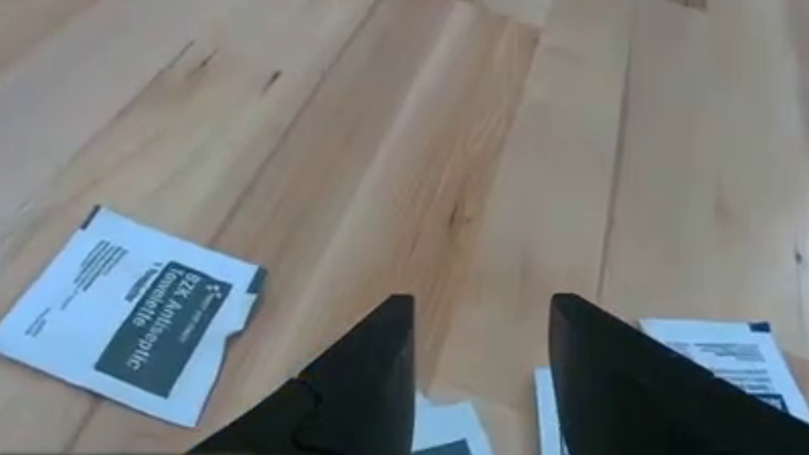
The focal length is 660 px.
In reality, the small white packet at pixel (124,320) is 2.1 inches wide.
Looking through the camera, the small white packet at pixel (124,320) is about 6.9 inches away.
